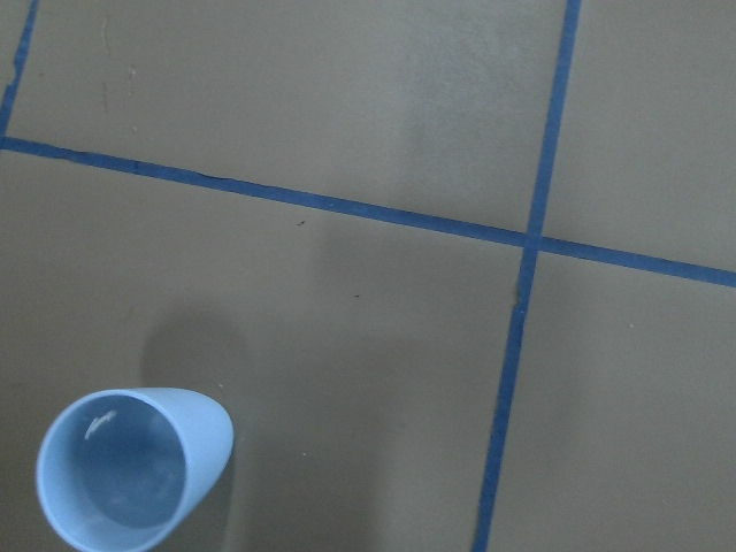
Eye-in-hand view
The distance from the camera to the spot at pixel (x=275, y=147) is 383 mm.
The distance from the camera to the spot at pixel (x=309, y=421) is 359 mm.
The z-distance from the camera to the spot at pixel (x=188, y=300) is 373 mm.
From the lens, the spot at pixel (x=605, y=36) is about 377 mm away.
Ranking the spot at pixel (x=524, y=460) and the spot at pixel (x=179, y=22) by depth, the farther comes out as the spot at pixel (x=179, y=22).
